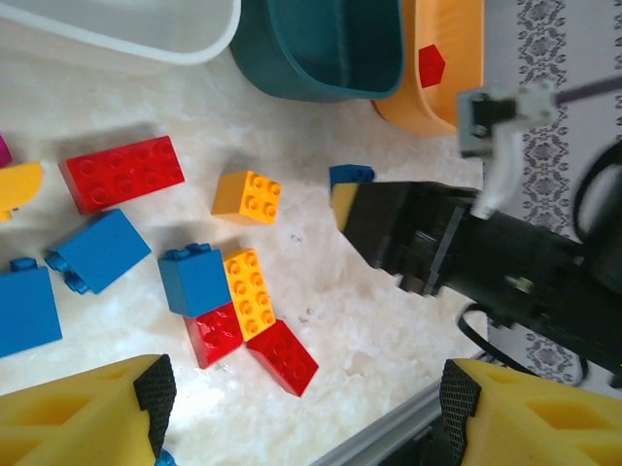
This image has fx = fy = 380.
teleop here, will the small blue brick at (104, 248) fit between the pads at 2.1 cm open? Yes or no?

no

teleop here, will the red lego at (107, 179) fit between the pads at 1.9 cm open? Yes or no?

no

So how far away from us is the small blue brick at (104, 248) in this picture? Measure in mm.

208 mm

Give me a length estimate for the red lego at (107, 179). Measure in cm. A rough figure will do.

6 cm

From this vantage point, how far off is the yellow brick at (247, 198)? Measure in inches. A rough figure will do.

10 in

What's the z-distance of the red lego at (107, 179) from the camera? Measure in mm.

220 mm

